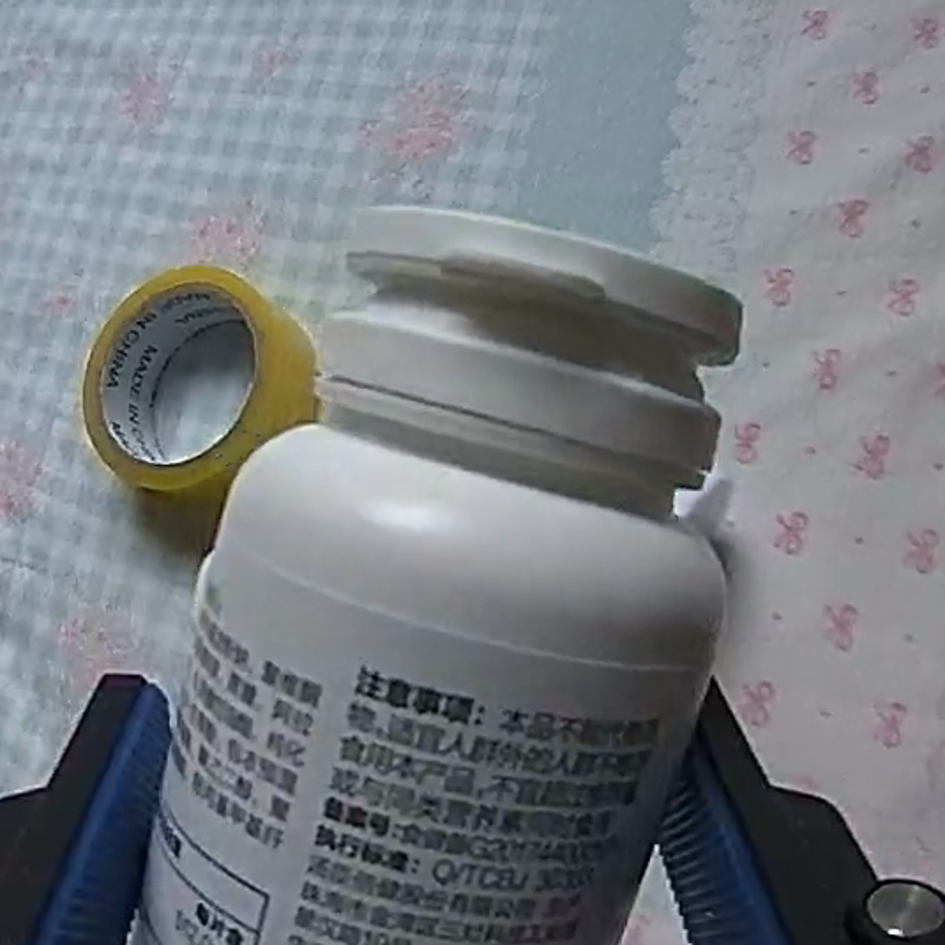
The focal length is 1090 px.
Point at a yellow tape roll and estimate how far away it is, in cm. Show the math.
Position in the image: (181, 400)
Edge pixels: (108, 468), (273, 300)
Apparent span = √((273 − 108)² + (468 − 300)²) = 235 px
True span ≈ 9.1 cm
Depth = focal length × true span / apparent span = 1090 × 9.1 / 235 = 42.2 cm
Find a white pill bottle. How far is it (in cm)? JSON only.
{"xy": [424, 776], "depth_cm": 8.6}
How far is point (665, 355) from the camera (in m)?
0.10
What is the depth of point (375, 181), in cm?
44.0
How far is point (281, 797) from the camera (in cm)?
8.9
